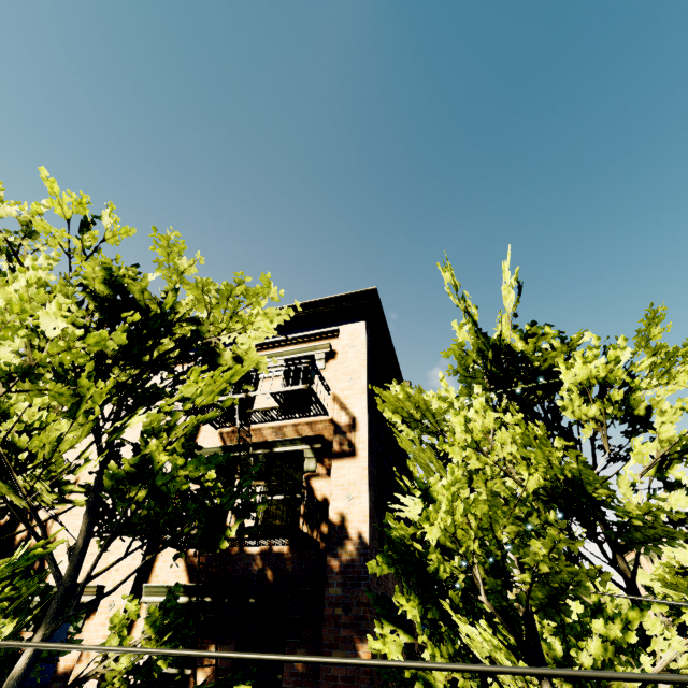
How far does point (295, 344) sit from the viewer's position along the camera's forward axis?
1106 centimetres

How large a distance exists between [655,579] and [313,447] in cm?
2364

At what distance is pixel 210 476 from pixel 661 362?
29.5 ft

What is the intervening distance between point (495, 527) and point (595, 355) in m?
2.76

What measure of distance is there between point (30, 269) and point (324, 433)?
21.0 ft

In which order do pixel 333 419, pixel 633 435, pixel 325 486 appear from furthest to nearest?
pixel 333 419 > pixel 325 486 > pixel 633 435

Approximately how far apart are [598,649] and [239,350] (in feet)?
21.6

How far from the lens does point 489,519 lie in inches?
173

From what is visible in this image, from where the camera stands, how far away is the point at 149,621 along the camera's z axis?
514 centimetres

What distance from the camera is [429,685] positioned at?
3744mm

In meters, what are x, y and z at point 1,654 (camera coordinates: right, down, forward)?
(-4.48, 4.05, 4.50)

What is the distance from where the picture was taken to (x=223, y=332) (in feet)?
18.1

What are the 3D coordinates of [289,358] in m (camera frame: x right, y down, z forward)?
(-1.66, 0.44, 10.50)

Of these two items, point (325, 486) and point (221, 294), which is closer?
point (221, 294)

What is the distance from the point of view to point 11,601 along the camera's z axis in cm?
802

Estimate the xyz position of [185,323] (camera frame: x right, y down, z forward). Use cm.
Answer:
(-290, -38, 629)

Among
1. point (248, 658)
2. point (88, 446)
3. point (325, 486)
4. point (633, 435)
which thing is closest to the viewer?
point (248, 658)

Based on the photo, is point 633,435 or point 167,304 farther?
point 633,435

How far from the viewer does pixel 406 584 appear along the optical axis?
4.11m

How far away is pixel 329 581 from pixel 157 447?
4.58 m

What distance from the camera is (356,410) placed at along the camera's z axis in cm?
851

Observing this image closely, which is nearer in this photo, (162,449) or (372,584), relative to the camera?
(162,449)

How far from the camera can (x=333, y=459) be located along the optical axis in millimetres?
7836
